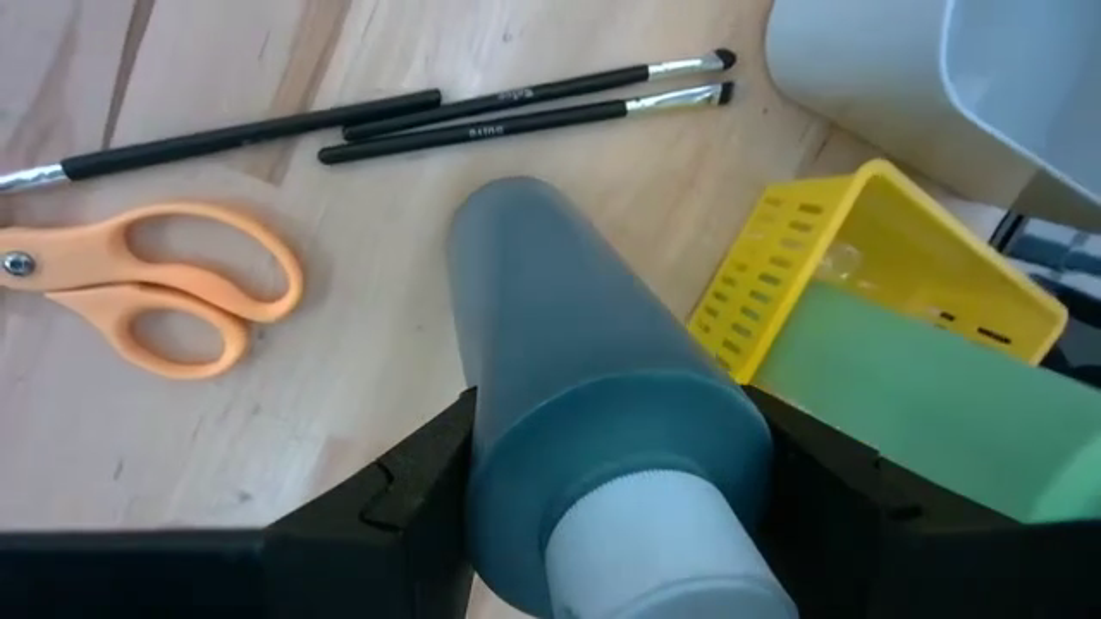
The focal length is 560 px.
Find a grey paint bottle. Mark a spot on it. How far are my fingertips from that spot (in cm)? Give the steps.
Where the fingertips would meet: at (607, 412), depth: about 11.0 cm
Grey paint bottle: at (625, 444), depth: about 7.4 cm
Ahead = object depth - fingertip depth = 7.4 - 11.0 = -3.6 cm
Right of the fingertips: about -0.1 cm
Down from the fingertips: about -0.2 cm
Total distance = sqrt(ahead^2 + right^2 + down^2) = sqrt((-3.6)^2 + (-0.1)^2 + (-0.2)^2) = 3.6 cm
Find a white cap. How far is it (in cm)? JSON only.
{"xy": [656, 557], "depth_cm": 6.0}
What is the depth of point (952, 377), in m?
0.152
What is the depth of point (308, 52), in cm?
16.3
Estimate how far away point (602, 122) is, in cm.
20.1
